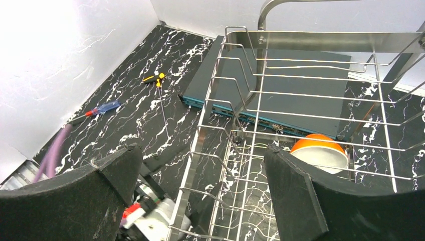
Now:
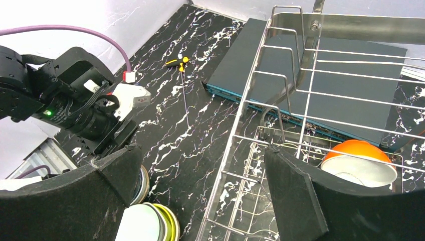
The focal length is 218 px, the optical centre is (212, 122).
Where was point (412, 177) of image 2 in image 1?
[365, 163]
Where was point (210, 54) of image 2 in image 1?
[185, 69]
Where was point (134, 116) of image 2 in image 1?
[115, 132]
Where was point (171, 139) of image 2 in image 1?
[152, 150]
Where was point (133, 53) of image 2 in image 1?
[111, 72]
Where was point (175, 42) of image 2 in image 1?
[151, 60]
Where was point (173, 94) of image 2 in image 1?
[152, 108]
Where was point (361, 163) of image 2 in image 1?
[320, 154]
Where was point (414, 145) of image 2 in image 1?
[365, 136]
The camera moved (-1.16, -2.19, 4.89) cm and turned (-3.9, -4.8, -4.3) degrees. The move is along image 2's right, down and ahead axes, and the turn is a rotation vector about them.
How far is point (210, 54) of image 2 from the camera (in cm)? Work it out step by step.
Match in image 1: (185, 69)
Lens distortion: small
Corrected for the turn = (185, 69) rotated by (3.9, 4.8, 4.3) degrees = (208, 52)
Parallax in x = 208 - 210 = -2 px, too small to triangulate
Depth by eye ≈ 73.4 cm
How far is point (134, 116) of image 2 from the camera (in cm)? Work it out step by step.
Match in image 1: (115, 132)
Lens distortion: small
Corrected for the turn = (115, 132) rotated by (3.9, 4.8, 4.3) degrees = (136, 111)
Parallax in y = 111 - 116 = -5 px, too small to triangulate
Depth by eye ≈ 68.1 cm
